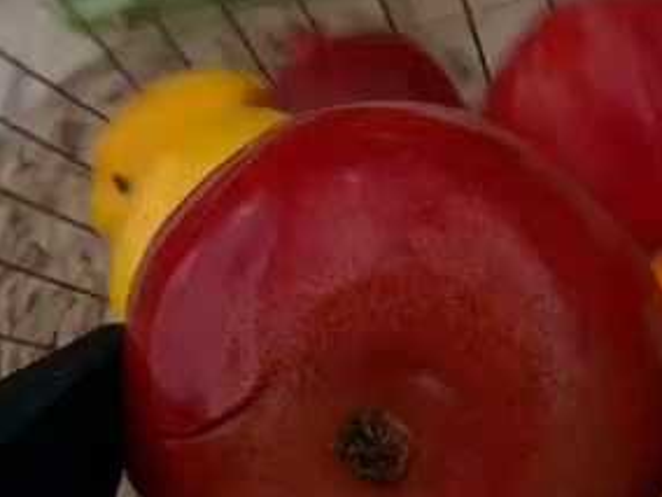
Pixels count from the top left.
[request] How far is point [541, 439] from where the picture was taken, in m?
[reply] Roughly 0.085 m.
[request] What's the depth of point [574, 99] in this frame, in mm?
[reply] Somewhere near 211 mm.
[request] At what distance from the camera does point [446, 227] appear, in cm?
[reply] Roughly 8.6 cm.
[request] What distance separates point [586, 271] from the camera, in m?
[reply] 0.087 m, roughly.
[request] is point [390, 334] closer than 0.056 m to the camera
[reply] no
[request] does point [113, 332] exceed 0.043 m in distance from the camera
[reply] yes
